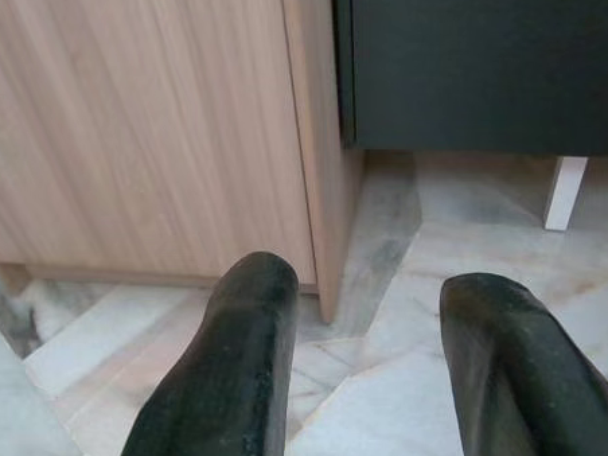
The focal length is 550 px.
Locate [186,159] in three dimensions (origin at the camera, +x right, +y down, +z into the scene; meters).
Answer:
(-0.145, -0.084, 0.690)

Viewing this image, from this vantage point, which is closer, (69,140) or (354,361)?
(69,140)

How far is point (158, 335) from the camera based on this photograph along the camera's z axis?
0.860 metres

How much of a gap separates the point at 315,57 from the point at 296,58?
5.9 centimetres

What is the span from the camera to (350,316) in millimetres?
855

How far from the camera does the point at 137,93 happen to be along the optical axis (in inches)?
25.20

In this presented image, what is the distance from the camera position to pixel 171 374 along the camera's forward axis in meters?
0.067

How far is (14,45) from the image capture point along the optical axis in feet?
2.076

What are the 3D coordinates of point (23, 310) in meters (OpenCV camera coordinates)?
(-0.470, 0.139, 0.934)

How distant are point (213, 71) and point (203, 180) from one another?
154mm

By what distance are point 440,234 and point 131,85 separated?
58.3 centimetres

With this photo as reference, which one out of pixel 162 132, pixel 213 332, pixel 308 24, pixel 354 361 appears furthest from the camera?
pixel 354 361

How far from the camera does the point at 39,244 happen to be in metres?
0.857

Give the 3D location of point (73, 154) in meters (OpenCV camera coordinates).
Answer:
(-0.295, -0.094, 0.722)

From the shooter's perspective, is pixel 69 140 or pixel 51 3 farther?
pixel 69 140

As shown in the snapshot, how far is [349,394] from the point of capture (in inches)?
29.63

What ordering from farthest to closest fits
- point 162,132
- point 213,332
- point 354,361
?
1. point 354,361
2. point 162,132
3. point 213,332

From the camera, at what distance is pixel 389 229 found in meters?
0.999

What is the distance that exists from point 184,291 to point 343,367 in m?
0.306

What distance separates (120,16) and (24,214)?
0.377 metres

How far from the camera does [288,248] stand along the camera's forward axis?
0.756 metres

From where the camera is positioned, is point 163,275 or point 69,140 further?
point 163,275

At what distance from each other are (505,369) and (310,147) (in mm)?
588
